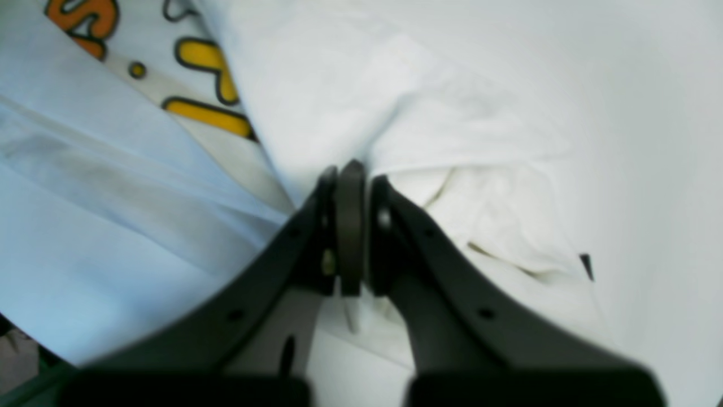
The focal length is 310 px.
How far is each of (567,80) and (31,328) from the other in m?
0.41

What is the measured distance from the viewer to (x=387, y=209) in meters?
0.10

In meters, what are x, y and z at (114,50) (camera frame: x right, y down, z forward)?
(-0.167, -0.103, 0.206)

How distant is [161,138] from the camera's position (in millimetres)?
196

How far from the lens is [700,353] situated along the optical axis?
22.3 cm

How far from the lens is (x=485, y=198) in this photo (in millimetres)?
176

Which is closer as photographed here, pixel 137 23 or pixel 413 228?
pixel 413 228

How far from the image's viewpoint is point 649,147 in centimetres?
21.7

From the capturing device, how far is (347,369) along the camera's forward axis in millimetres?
213

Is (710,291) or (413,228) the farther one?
(710,291)

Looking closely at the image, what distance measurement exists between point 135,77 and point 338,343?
0.740ft

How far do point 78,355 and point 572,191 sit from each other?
1.178 ft

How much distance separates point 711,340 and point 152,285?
401 mm

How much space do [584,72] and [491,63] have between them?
0.07 metres

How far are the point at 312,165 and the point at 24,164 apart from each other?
20.5 cm

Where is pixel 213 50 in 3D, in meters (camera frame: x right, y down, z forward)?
(-0.099, -0.102, 0.206)

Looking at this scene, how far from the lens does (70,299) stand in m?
0.21

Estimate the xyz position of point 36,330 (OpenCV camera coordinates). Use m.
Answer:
(-0.222, 0.087, 0.207)

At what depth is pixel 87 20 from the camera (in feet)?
0.67

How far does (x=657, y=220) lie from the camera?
219mm

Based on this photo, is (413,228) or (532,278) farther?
(532,278)
